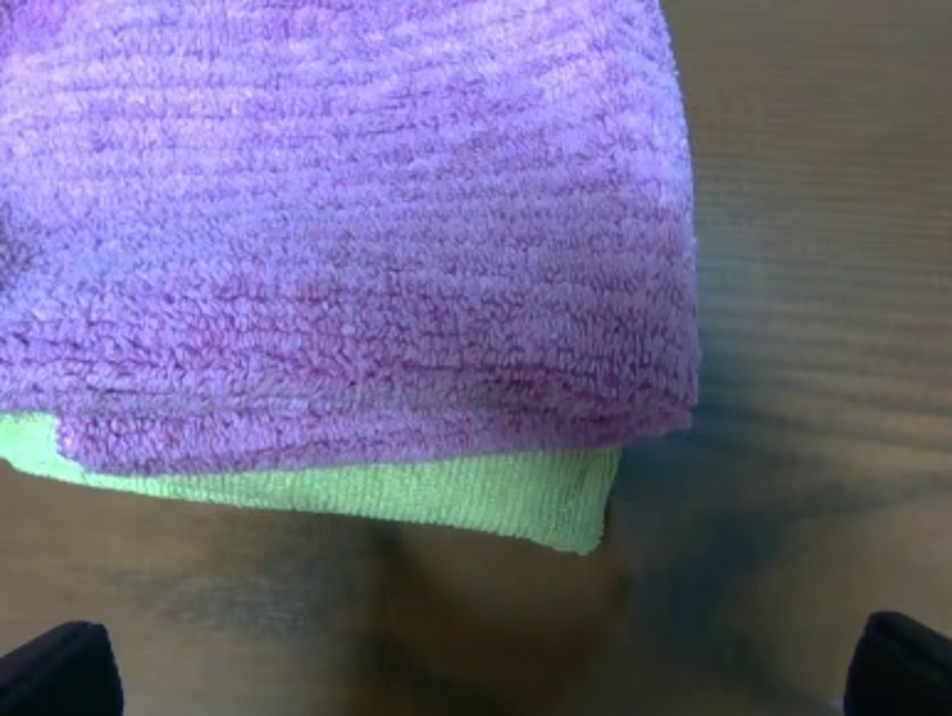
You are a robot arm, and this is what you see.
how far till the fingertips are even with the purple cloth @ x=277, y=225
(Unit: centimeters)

~7.7 cm

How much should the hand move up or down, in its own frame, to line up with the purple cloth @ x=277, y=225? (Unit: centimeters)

up: 3.1 cm

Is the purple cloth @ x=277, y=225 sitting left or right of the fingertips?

left

